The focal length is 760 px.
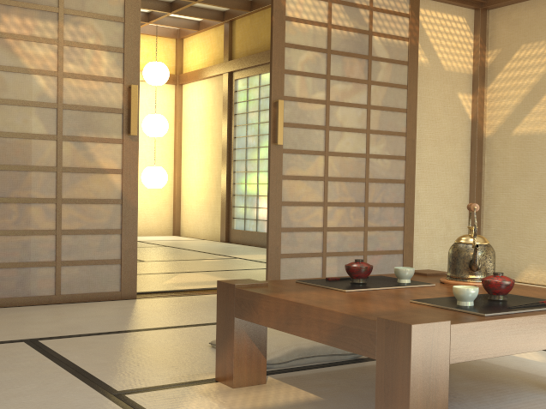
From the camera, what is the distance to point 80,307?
168 inches

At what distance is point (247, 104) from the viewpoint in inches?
382

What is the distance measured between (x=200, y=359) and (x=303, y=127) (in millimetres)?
2626

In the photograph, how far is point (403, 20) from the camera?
576 cm

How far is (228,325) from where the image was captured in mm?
2574

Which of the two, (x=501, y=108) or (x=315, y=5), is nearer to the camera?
(x=315, y=5)

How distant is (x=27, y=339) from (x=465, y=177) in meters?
4.07

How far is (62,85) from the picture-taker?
4.41 metres

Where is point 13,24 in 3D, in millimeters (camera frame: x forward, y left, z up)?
(4274, 1426, 990)

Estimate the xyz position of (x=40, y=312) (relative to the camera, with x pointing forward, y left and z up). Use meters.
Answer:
(4.07, 1.23, -0.57)

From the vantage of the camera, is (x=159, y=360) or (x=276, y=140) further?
(x=276, y=140)

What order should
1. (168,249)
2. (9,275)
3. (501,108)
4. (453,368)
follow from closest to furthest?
(453,368) < (9,275) < (501,108) < (168,249)

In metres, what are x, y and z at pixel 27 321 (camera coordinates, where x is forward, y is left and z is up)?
(3.81, 1.21, -0.58)

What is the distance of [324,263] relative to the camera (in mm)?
5416

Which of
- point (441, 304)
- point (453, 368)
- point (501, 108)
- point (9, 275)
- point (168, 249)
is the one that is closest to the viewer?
point (441, 304)

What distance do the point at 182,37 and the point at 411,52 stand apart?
6004 mm

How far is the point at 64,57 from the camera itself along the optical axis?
4427 millimetres

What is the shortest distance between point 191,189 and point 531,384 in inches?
341

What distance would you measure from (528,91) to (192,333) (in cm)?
370

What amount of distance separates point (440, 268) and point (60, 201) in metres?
3.16

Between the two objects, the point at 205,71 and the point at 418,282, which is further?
the point at 205,71

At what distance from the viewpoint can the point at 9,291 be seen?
4293 mm

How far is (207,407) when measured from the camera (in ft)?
7.59
